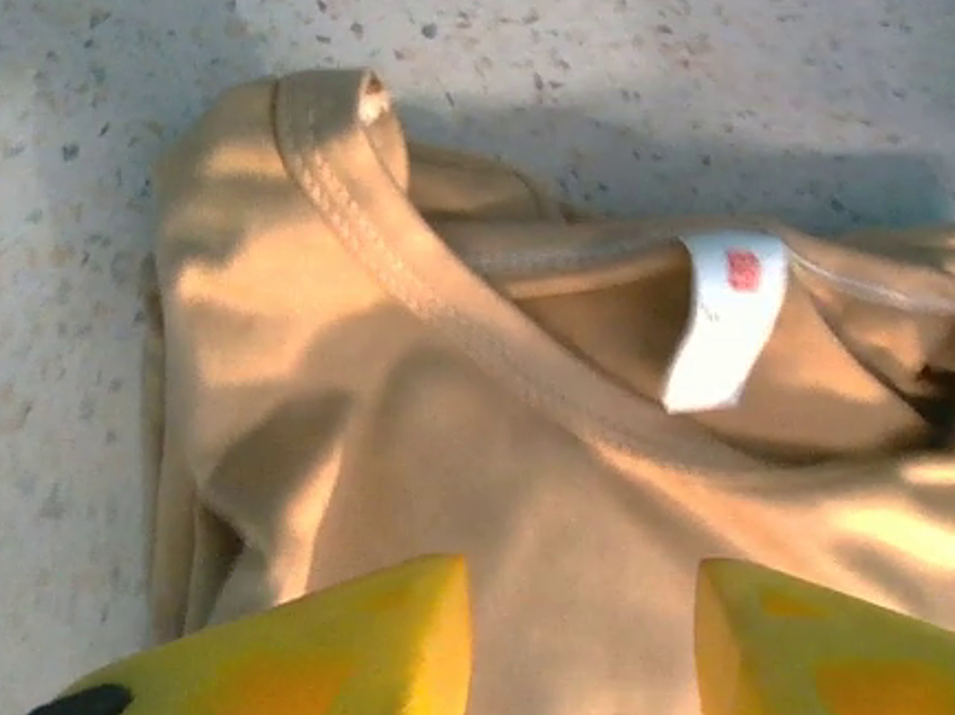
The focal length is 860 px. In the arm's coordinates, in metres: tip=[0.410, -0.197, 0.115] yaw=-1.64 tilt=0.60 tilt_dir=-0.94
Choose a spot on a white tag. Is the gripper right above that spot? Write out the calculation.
White tag: pixel (737, 268)
Where the gripper would land: (396, 436)
Offset right in the picture ≈ 0.063 m
Offset up in the picture ≈ 0.030 m
Picture right, in the arm's axes = (cos(yaw), sin(yaw)) = (cos(-1.64), sin(-1.64)) = (-0.069, -0.998)
Picture up, in the arm's axes = (-sin(yaw), cos(yaw)) = (0.998, -0.069)
Move = offset right × picture right + offset up × picture up = 0.063 × (-0.069, -0.998) + 0.030 × (0.998, -0.069) = (0.026, -0.065) m
New position = tip + move = (0.410, -0.197) + (0.026, -0.065) = (0.436, -0.262) m
Distance to move = √(0.026² + (-0.065)²) = 0.070 m
Lined up (within 0.02 m)? 0.070 ≥ 0.02, so no
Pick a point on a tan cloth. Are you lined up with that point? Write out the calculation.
Tan cloth: pixel (409, 356)
Where the gripper would land: (396, 436)
Offset right in the picture ≈ 0.003 m
Offset up in the picture ≈ 0.014 m
Picture right, in the arm's axes = (cos(yaw), sin(yaw)) = (cos(-1.64), sin(-1.64)) = (-0.069, -0.998)
Picture up, in the arm's axes = (-sin(yaw), cos(yaw)) = (0.998, -0.069)
Move = offset right × picture right + offset up × picture up = 0.003 × (-0.069, -0.998) + 0.014 × (0.998, -0.069) = (0.014, -0.004) m
New position = tip + move = (0.410, -0.197) + (0.014, -0.004) = (0.424, -0.201) m
Distance to move = √(0.014² + (-0.004)²) = 0.015 m
Lined up (within 0.02 m)? 0.015 < 0.02, so yes
